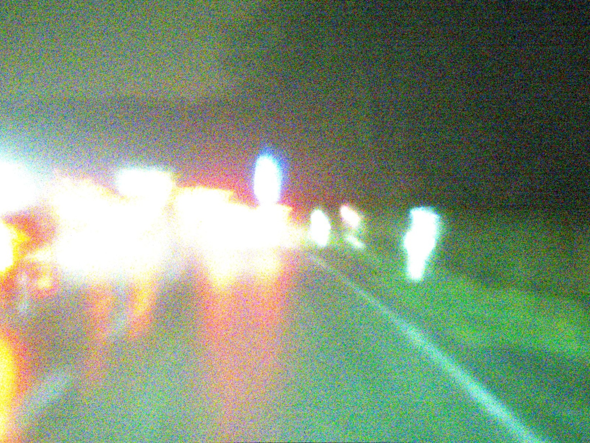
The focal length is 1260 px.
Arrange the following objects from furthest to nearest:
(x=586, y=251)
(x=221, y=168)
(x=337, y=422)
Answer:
(x=221, y=168), (x=586, y=251), (x=337, y=422)

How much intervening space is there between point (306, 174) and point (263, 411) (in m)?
61.3

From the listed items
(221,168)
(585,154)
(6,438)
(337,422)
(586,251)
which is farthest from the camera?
(221,168)

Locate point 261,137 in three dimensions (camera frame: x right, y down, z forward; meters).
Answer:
(-1.85, -4.66, 70.26)

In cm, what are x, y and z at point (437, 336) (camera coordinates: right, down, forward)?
(160, 128, 1415)

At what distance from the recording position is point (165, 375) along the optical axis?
429 inches

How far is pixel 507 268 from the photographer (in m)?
24.8

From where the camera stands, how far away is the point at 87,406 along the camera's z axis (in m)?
9.42

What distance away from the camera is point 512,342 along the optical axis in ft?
44.6

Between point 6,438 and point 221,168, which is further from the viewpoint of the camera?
point 221,168

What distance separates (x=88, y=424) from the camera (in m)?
8.73

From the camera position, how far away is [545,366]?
12232 mm

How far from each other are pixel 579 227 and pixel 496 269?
4458 millimetres

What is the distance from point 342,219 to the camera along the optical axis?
43.2 meters

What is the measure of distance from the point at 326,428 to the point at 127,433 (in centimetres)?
134

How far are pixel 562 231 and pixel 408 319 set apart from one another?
306 inches

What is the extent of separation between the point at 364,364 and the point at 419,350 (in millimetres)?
1267

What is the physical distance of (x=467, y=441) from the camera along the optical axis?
8095 mm

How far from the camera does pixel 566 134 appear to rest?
2609 centimetres

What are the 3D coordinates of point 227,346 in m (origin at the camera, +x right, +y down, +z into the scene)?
(-0.71, 1.30, 13.29)

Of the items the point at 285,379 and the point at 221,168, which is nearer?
the point at 285,379

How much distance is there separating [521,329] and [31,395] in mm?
6899

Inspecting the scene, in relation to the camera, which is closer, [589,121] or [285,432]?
[285,432]
